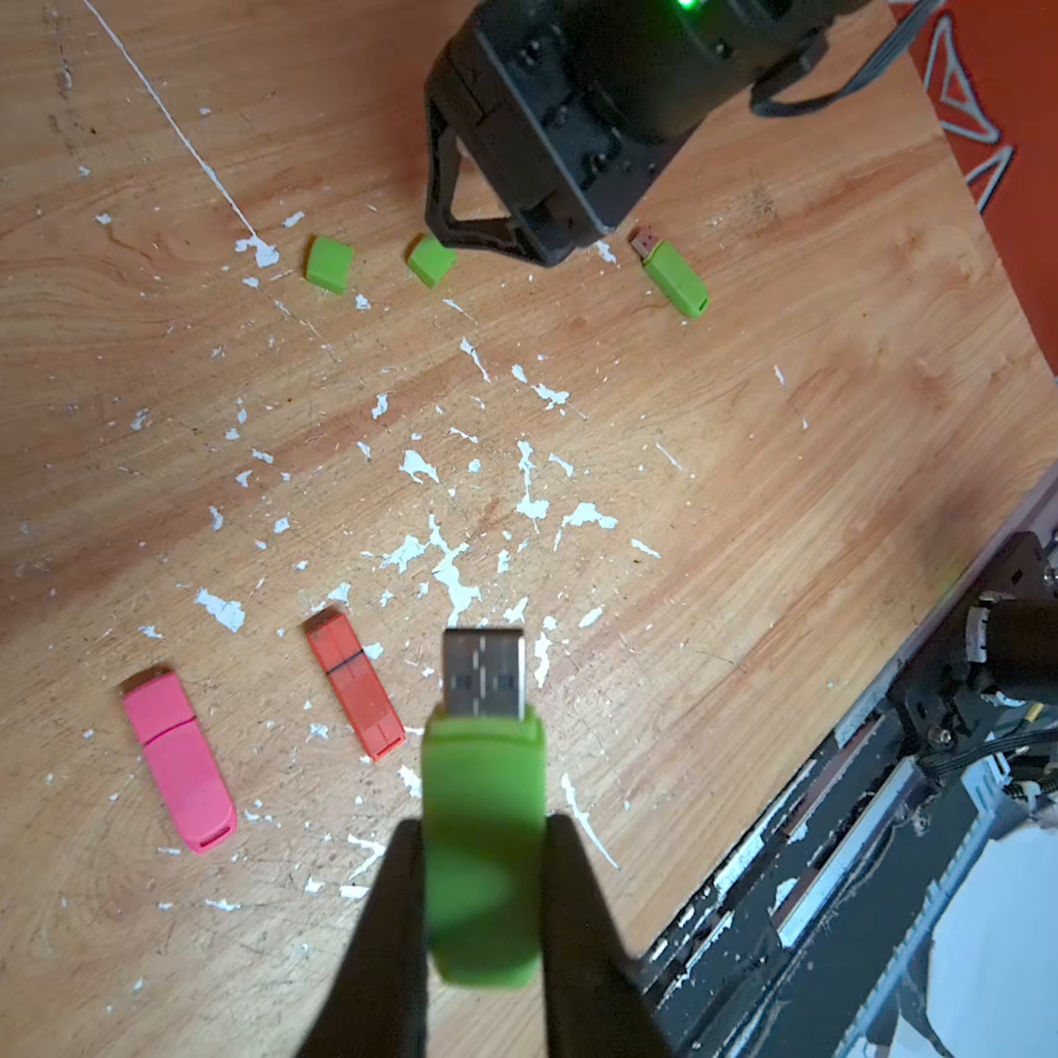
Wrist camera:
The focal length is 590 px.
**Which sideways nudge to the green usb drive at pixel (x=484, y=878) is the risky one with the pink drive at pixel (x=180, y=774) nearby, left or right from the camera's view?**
left

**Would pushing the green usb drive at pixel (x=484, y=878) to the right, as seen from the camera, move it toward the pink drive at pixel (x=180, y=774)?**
no

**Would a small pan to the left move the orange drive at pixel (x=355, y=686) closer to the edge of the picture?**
no

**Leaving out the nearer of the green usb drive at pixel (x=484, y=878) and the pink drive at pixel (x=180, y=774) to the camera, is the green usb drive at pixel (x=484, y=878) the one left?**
no

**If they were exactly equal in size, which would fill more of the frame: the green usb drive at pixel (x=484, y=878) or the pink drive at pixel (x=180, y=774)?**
the green usb drive

